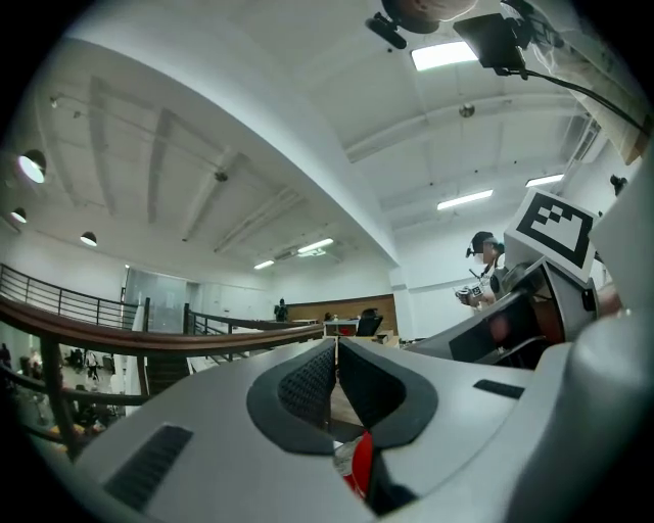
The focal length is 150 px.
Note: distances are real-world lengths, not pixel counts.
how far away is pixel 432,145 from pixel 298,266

Roughly 5944 millimeters.

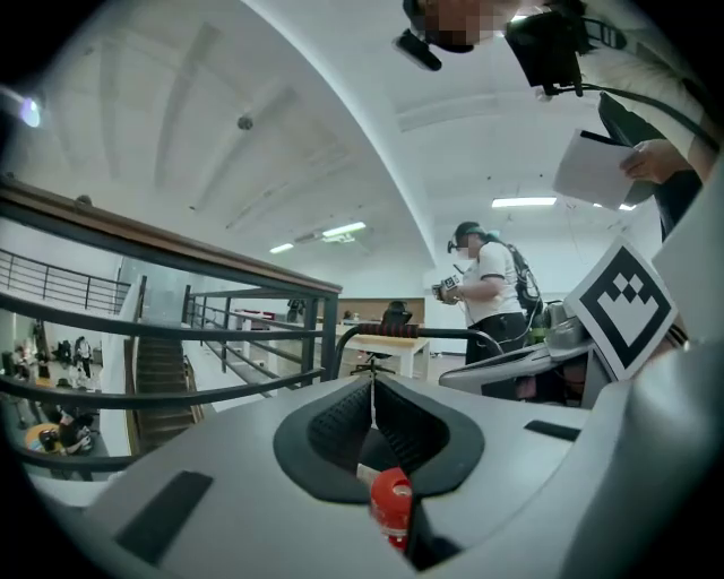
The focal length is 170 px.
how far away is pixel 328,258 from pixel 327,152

Roughly 3877 millimeters.

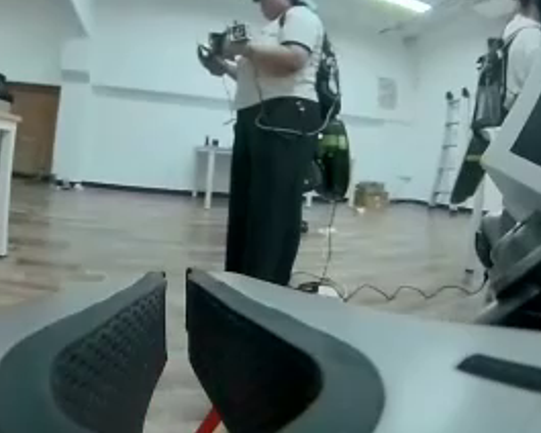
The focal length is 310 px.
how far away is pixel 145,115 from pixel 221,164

Roughly 1337 millimeters.

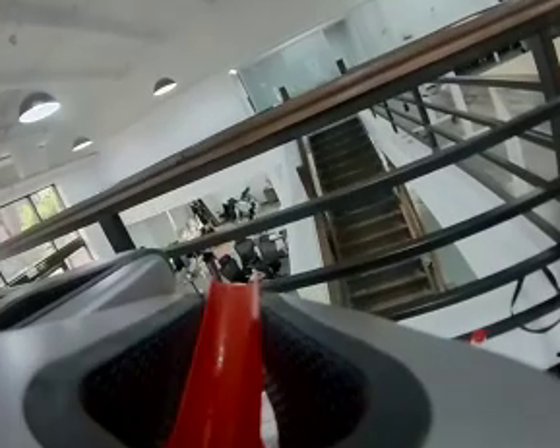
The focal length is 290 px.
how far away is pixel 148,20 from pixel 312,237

Roughly 5115 millimeters.

